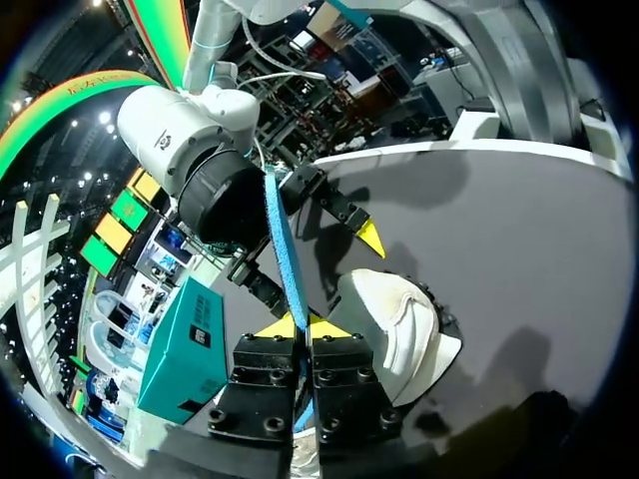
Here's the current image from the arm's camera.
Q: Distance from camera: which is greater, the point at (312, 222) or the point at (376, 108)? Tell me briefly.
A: The point at (376, 108) sits farther back.
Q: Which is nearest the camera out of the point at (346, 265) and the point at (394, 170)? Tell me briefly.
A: Pretty sure it's the point at (346, 265).
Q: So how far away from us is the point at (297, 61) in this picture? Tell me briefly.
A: Somewhere near 1.851 meters.
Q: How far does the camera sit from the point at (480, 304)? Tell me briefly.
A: Roughly 0.143 meters.
